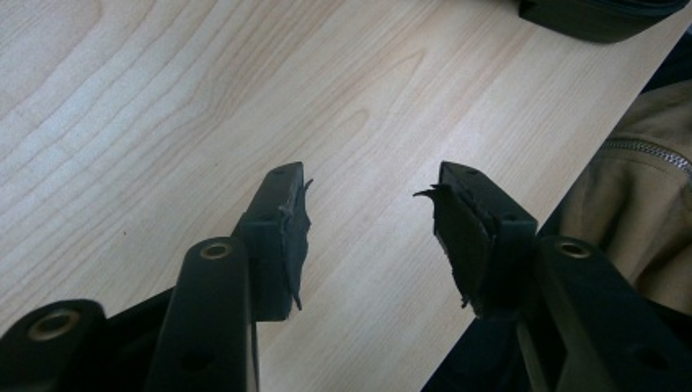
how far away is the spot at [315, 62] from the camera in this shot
0.184 metres

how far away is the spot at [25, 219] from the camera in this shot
0.154 metres

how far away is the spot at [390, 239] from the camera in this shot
0.193 metres

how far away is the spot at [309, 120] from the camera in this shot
0.183 metres

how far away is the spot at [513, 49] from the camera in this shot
0.212 metres

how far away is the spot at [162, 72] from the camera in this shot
0.167 metres

